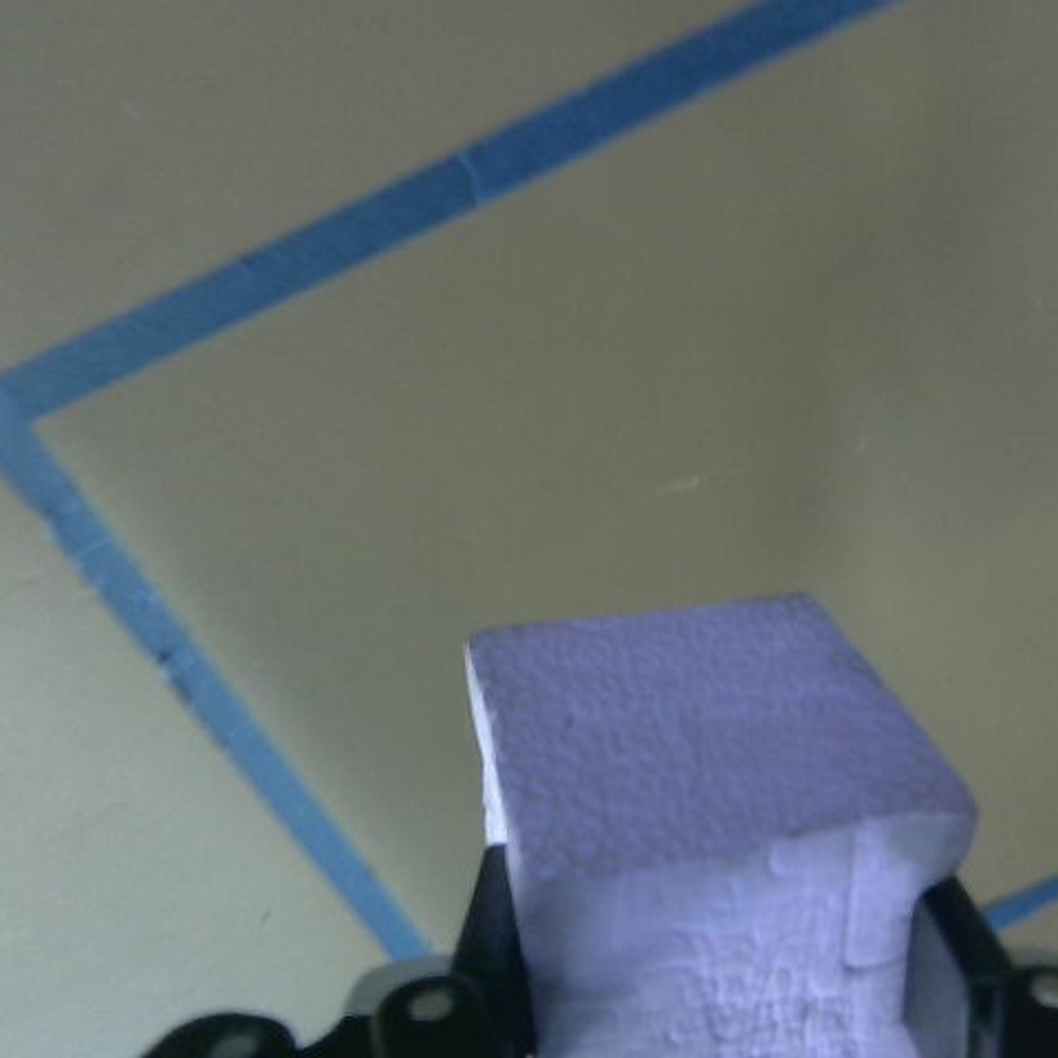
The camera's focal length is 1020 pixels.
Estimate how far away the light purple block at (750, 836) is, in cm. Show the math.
True span ~ 5.8 cm
Edge pixels: (510, 864), (972, 812)
Span in the image = sqrt((972 - 510)**2 + (864 - 812)**2) = 465 px
Depth = focal length * true span / span in the image = 1020 * 5.8 / 465 = 12.7 cm
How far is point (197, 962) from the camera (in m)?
0.248
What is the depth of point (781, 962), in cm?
13.0
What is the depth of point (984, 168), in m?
0.202
